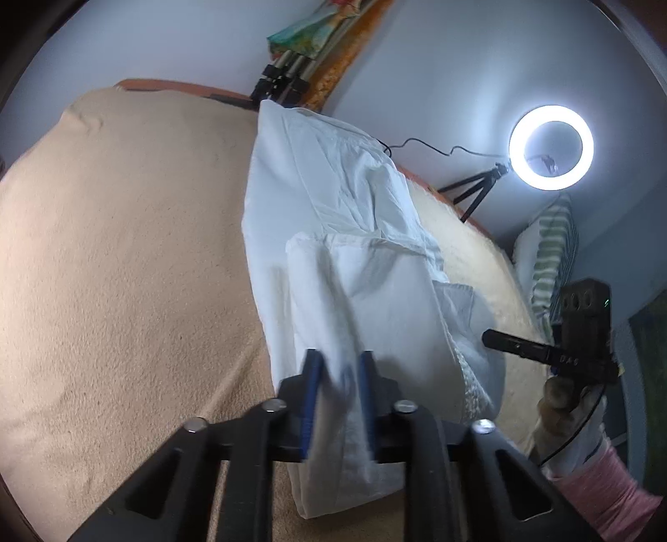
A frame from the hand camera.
[request] camera to the spot at pixel [143, 299] distance pls
(Unit: cm) No need to be exact.
[reply] 12cm
[request] camera to the spot at pixel [362, 484] distance pls
(Unit: cm) No need to be exact.
[reply] 11cm
[request] camera to the spot at pixel [289, 137] distance pls
(Unit: cm) No need to be exact.
[reply] 24cm
[request] camera to the spot at pixel [123, 230] distance pls
(Unit: cm) No need to be exact.
[reply] 12cm
